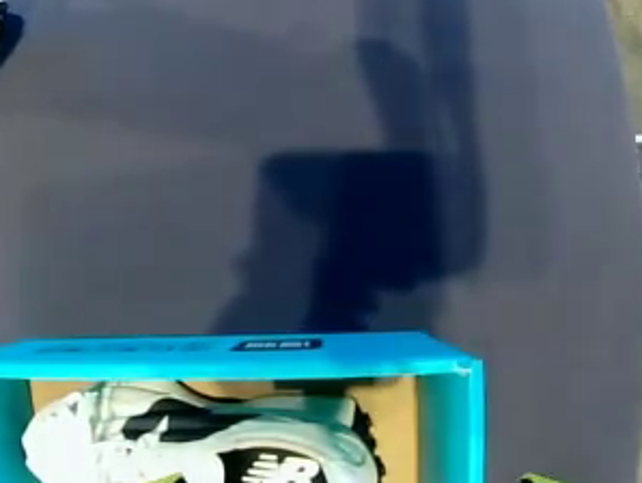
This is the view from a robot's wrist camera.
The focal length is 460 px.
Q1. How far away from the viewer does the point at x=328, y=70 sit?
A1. The depth is 38.1 cm.

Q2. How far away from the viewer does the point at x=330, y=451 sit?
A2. The depth is 25.7 cm.

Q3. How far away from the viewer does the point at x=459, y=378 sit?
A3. The depth is 23.2 cm.

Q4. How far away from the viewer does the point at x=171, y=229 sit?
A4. The depth is 36.8 cm.

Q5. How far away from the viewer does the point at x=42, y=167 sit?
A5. The depth is 37.8 cm.

